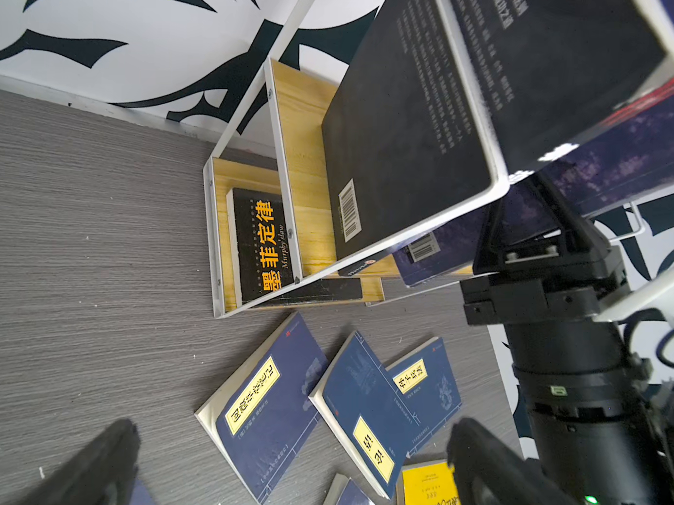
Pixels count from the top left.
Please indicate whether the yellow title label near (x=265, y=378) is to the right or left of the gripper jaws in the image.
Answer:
left
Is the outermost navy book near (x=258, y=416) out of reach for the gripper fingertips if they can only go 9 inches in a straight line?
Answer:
yes
